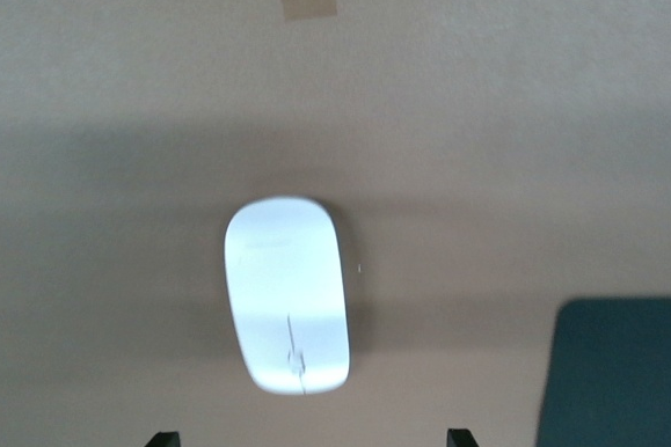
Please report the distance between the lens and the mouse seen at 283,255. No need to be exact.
It's about 23 centimeters away.
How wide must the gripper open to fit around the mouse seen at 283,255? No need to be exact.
The mouse seen at 283,255: about 6 centimeters.
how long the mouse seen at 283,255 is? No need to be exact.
It's 11 centimeters long.
